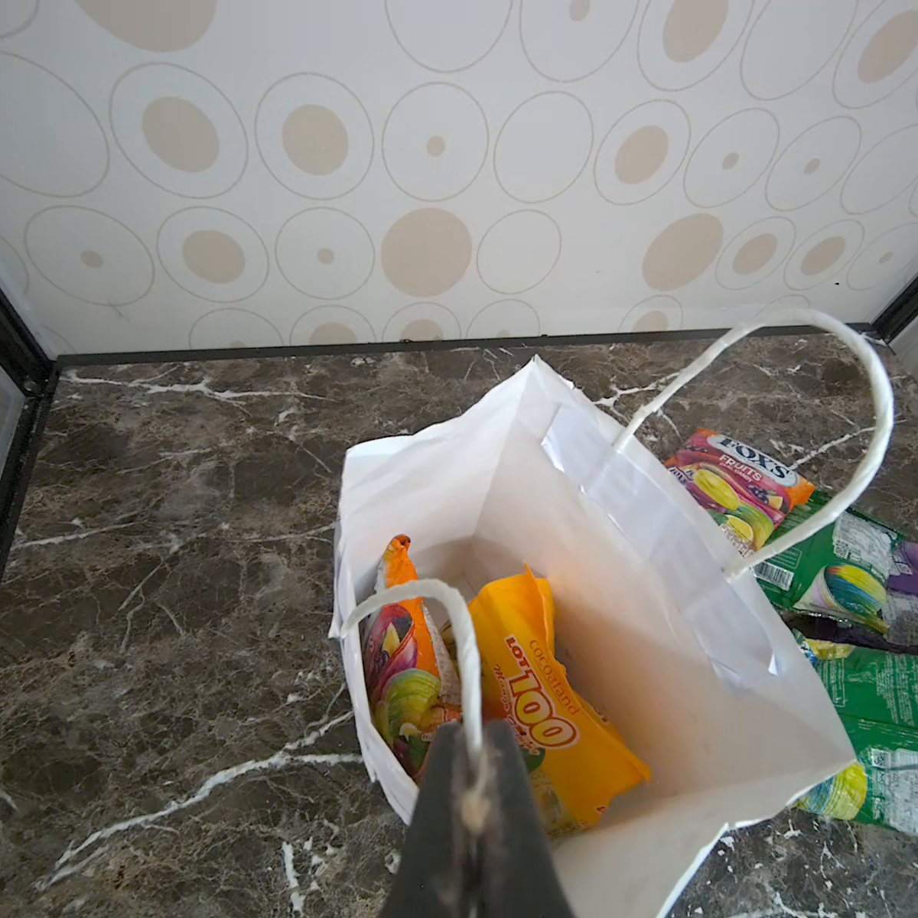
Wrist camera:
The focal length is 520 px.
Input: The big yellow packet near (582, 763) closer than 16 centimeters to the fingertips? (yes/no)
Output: no
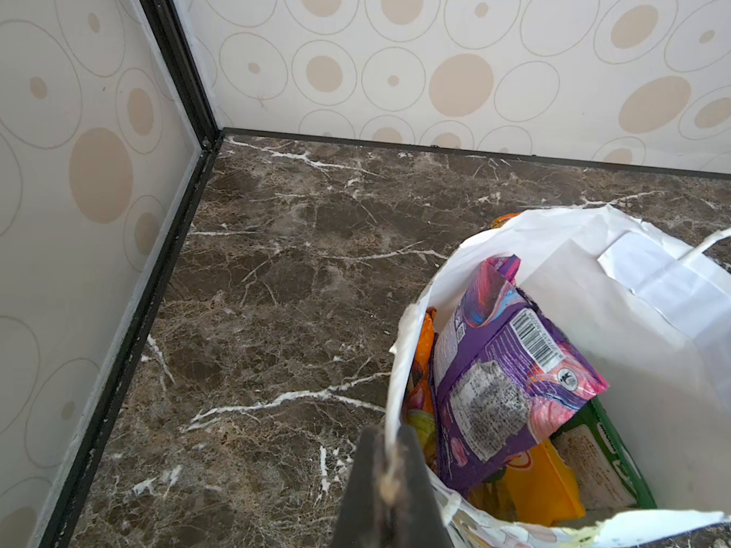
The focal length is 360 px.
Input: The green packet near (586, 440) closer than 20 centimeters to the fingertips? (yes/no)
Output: no
